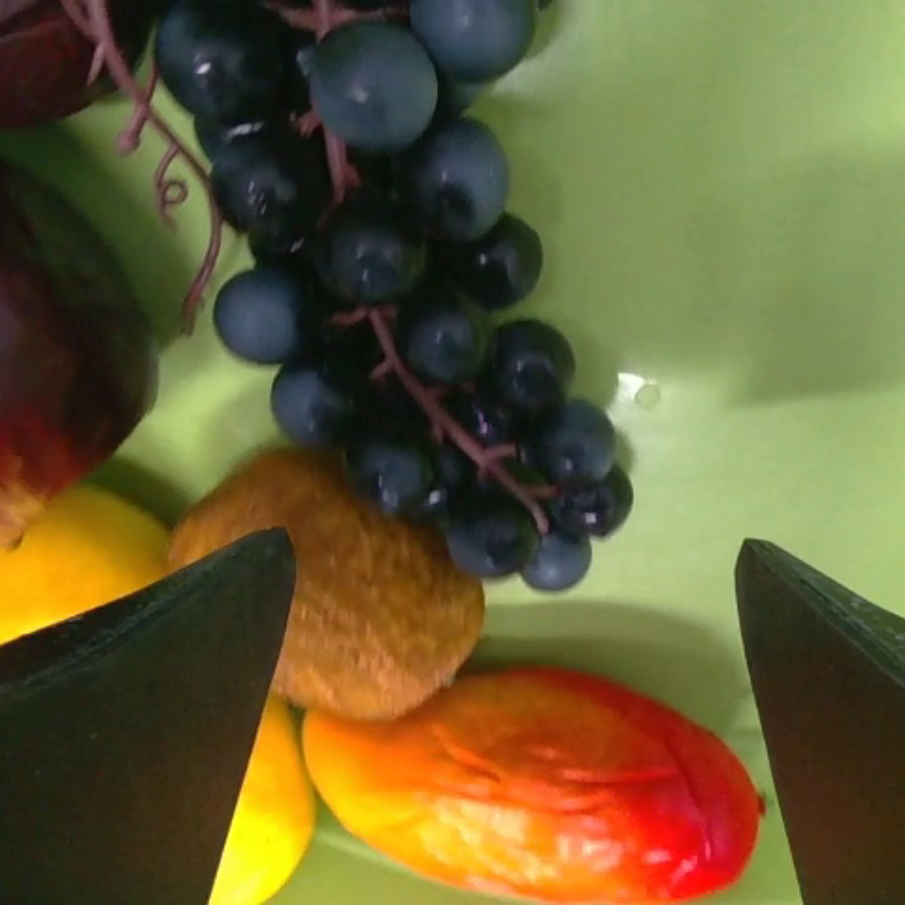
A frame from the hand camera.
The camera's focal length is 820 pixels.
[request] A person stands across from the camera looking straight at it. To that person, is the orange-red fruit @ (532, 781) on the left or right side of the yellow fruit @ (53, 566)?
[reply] Left.
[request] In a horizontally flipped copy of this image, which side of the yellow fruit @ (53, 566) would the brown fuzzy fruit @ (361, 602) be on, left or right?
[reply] Left.
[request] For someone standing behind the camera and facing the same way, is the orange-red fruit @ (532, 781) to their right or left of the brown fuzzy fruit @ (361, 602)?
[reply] Right.
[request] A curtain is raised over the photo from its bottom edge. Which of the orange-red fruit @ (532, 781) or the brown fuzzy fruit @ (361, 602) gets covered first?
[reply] The orange-red fruit.
